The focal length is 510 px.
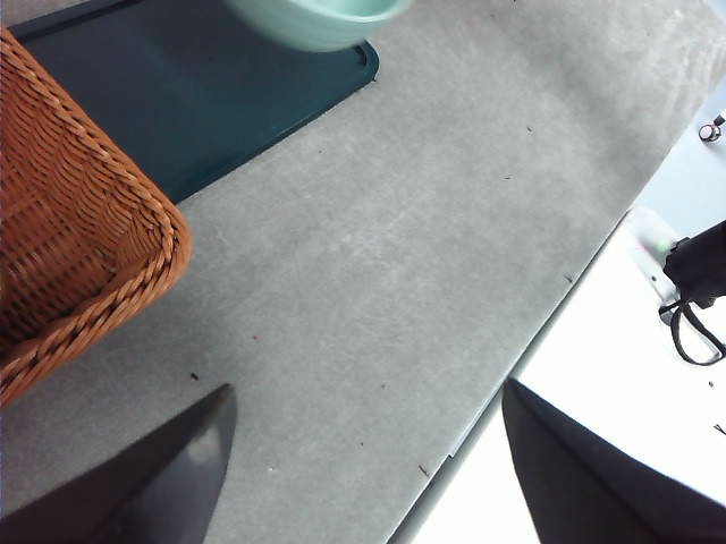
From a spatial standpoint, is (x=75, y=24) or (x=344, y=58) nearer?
(x=75, y=24)

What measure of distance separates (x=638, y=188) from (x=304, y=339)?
1.318 feet

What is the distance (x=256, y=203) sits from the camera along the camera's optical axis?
372 mm

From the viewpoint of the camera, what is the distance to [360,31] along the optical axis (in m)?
0.334

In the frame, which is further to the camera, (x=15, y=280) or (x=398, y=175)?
(x=398, y=175)

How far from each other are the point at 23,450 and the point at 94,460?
0.035 metres

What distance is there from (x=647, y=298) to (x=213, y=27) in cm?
44.4

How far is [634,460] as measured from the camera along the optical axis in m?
0.085

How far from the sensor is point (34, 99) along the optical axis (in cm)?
28.1

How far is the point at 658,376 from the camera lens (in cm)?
44.4

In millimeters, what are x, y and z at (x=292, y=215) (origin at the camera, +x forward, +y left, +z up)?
(379, 59, 42)

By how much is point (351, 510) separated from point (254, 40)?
14.33 inches

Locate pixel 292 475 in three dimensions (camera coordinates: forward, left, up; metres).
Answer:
(0.310, 0.048, -0.122)

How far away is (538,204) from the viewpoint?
47.9 centimetres

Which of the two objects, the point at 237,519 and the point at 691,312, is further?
the point at 691,312

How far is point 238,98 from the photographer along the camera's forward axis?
1.304 feet

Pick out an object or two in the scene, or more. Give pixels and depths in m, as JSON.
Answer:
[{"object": "worktop", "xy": [376, 261], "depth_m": 0.390}]

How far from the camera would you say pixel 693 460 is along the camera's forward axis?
0.423 meters
